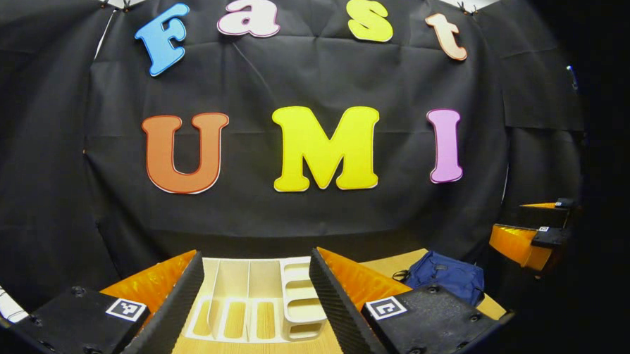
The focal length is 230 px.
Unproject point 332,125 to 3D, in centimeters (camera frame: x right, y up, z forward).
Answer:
(5.3, 15.8, 60.4)

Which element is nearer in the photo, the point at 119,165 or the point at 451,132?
the point at 119,165

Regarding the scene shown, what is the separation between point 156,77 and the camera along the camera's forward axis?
505 millimetres

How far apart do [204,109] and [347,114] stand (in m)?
0.407

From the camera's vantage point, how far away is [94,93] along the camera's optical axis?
0.430 metres

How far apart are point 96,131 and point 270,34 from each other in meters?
0.687

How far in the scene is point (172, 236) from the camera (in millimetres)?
568

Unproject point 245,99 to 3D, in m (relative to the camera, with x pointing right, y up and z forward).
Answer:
(-0.186, 0.246, 0.565)

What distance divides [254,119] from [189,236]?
44.4 centimetres

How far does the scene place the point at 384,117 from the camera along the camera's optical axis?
0.629m

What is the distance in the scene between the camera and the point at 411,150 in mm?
652

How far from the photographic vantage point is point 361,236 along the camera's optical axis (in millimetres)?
666

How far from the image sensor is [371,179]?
25.08 inches

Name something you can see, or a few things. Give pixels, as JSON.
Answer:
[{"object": "white bookshelf", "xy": [263, 308]}]

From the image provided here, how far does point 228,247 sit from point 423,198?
634 mm

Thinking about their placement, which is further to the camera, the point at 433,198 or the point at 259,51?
the point at 433,198

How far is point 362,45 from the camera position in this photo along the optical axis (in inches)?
23.57
